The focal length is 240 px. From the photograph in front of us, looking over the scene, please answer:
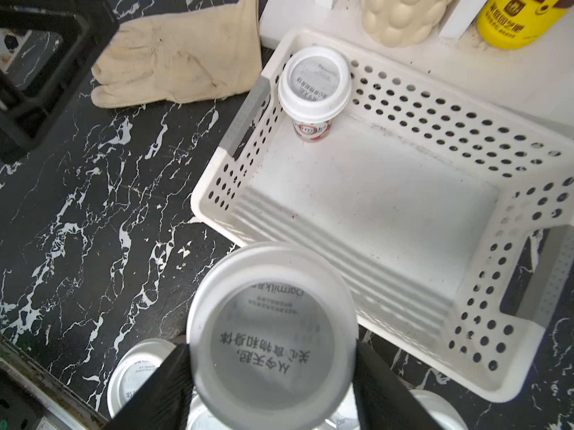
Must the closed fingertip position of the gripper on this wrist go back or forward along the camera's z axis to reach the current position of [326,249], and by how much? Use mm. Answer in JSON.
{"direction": "forward", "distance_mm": 193}

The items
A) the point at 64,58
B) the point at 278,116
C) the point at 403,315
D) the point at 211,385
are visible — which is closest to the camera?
the point at 211,385

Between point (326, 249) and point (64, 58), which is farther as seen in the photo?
point (326, 249)

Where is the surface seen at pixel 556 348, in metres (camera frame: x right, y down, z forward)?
(0.279, 0.129, 0.266)

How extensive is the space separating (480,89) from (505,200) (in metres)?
0.128

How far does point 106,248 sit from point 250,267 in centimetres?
31.5

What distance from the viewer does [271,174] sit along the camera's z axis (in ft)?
1.005

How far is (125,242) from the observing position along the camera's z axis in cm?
30.2

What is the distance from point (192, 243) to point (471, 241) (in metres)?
0.327

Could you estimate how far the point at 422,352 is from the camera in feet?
0.639

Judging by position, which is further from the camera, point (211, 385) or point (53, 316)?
point (53, 316)

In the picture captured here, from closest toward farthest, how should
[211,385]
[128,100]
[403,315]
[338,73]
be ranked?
[211,385]
[338,73]
[403,315]
[128,100]

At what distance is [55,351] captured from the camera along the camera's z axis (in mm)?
283

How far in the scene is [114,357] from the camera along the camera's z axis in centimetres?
27.9

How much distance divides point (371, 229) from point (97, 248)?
1.147ft

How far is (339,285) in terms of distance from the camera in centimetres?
8.7

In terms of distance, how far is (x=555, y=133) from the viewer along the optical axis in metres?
0.225

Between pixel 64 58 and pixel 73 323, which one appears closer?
pixel 64 58

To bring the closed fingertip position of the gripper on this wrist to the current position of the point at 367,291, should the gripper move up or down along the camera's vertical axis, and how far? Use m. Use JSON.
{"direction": "down", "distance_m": 0.029}

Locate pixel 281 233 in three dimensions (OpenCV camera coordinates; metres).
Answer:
(-0.008, 0.021, 0.293)

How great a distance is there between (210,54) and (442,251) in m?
0.385

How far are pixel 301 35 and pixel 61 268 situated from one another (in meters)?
0.396

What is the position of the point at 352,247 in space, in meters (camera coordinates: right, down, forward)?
(0.076, 0.036, 0.287)

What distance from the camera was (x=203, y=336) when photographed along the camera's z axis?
0.261ft

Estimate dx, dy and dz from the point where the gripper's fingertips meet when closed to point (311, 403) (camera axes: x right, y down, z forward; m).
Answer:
(0.013, 0.007, -0.015)

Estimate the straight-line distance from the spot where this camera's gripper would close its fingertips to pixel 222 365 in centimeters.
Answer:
2.3

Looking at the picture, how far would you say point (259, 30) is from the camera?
331 millimetres
